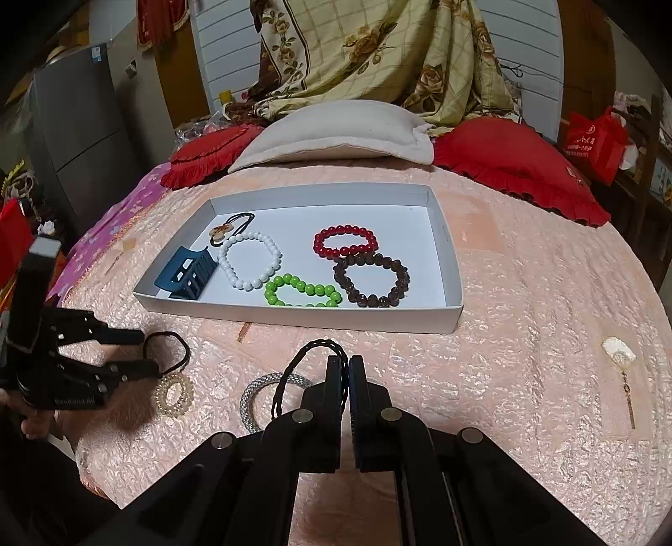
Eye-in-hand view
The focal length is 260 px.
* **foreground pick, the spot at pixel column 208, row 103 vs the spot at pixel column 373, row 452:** the spot at pixel column 373, row 452
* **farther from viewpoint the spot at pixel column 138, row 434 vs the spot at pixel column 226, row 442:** the spot at pixel column 138, row 434
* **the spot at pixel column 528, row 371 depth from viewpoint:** 15.8 cm
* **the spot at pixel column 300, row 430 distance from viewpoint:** 7.2 cm
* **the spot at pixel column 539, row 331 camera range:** 18.0 cm
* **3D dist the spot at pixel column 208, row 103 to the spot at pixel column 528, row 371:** 163.8 cm
